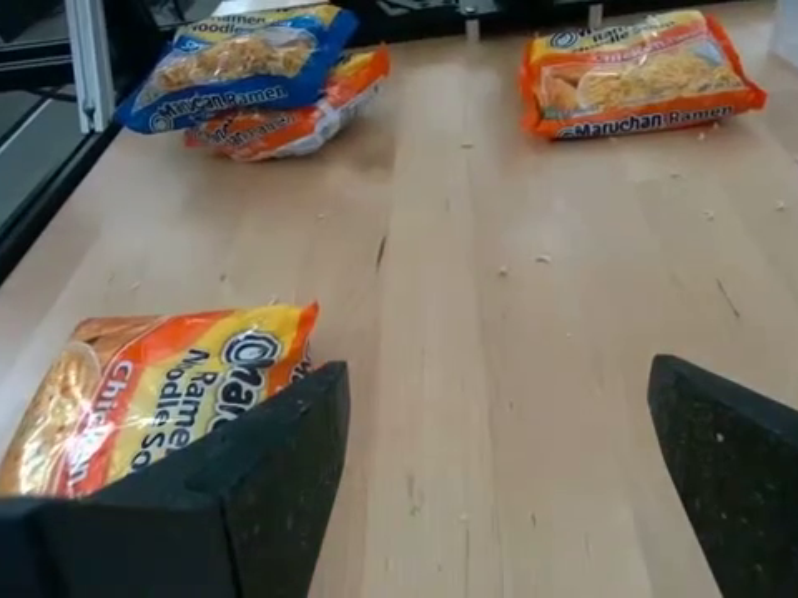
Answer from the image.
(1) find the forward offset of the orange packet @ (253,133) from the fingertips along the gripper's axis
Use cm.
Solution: 27 centimeters
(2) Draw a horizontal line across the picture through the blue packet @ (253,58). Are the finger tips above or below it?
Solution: Below
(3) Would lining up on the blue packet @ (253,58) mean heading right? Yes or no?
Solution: No
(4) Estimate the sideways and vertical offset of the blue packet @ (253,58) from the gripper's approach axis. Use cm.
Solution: Left by 13 centimeters, up by 8 centimeters
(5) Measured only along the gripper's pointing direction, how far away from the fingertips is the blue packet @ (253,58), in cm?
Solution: 26 centimeters
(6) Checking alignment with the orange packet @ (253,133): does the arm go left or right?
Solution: Left
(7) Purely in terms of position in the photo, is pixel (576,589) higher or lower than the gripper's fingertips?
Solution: Lower
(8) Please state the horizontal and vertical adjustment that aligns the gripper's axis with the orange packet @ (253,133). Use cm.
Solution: Left by 14 centimeters, up by 3 centimeters
